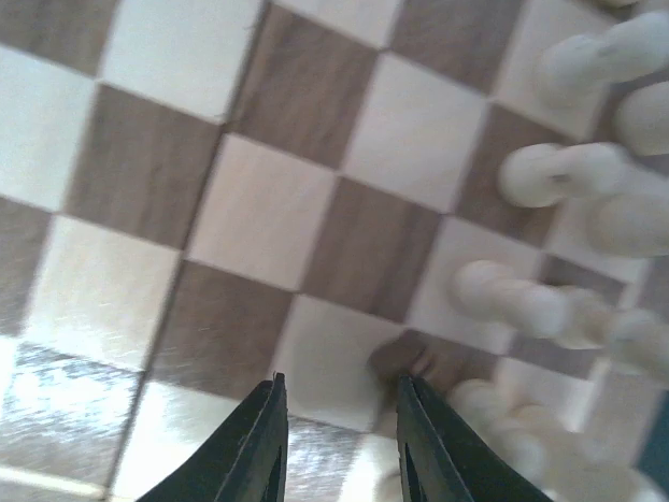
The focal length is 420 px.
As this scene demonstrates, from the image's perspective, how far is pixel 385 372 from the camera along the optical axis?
109 mm

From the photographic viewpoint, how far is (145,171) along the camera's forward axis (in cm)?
9.3

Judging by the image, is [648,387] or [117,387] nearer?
[117,387]

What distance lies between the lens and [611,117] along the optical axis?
111 mm

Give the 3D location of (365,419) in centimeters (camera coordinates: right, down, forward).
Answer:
(0.8, 4.4, 11.0)

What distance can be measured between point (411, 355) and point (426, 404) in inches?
1.35

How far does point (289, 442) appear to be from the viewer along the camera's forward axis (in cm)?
10.7

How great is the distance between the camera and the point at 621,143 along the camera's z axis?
112 millimetres

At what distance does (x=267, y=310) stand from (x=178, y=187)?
3.5 cm

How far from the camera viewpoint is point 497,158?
0.107m

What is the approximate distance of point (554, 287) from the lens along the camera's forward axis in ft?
0.376

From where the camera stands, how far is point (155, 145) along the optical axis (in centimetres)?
9.3

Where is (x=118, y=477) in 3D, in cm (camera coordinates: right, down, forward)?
(-5.3, 5.6, 10.1)

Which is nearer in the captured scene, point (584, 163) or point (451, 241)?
point (584, 163)

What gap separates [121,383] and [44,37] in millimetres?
78

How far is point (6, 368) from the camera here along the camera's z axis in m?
0.094

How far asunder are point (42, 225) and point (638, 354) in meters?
0.130

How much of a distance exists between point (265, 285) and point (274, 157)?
30 mm

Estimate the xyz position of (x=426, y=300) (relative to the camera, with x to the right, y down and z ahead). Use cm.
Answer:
(2.4, 1.3, 10.9)

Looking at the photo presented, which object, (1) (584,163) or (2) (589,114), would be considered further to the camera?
(2) (589,114)

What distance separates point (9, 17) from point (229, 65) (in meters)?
0.045
